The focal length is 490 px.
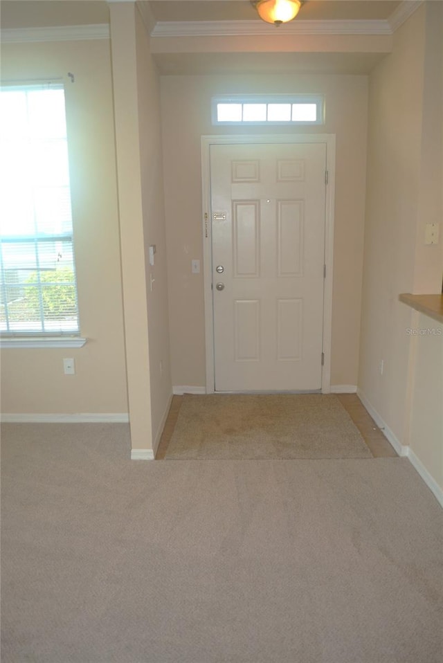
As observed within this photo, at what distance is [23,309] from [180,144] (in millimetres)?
1727

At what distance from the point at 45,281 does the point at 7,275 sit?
0.86 ft

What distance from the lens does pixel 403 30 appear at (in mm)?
2969

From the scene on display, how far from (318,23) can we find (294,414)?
2664mm

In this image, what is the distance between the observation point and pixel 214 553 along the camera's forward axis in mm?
2238

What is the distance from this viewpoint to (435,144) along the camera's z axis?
2.75 meters

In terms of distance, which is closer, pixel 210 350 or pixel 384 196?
pixel 384 196

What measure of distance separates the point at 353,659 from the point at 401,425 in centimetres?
163

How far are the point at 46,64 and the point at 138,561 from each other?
307 centimetres

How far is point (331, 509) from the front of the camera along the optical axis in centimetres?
256

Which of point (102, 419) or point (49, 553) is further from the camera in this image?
point (102, 419)

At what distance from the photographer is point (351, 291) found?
406 cm

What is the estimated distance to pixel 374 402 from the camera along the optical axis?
370cm

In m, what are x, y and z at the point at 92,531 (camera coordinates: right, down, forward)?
(-0.63, 0.97, 2.41)

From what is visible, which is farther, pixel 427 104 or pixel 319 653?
pixel 427 104

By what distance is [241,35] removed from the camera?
125 inches

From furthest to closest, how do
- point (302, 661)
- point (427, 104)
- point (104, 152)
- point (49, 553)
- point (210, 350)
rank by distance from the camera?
point (210, 350) → point (104, 152) → point (427, 104) → point (49, 553) → point (302, 661)

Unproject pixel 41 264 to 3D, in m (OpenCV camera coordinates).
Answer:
(-1.26, -0.47, 3.48)

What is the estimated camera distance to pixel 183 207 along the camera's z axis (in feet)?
13.0

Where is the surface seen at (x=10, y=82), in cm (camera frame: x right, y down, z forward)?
(-139, -164, 325)

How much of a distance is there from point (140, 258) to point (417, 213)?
1.62 m

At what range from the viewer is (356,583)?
204cm

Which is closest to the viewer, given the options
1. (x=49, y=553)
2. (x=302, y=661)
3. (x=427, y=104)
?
(x=302, y=661)
